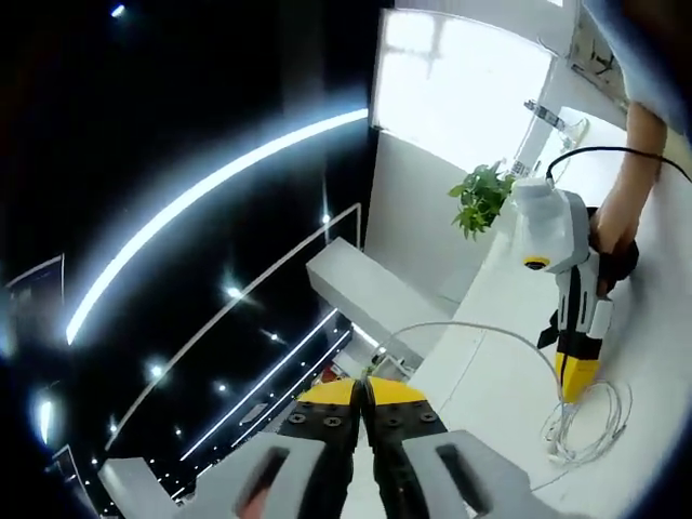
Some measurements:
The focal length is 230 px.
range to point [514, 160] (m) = 0.56
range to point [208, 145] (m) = 1.41
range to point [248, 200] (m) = 2.11
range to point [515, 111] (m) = 1.25
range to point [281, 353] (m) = 4.27
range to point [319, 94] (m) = 1.76
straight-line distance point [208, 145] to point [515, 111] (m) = 2.68
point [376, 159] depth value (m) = 2.76
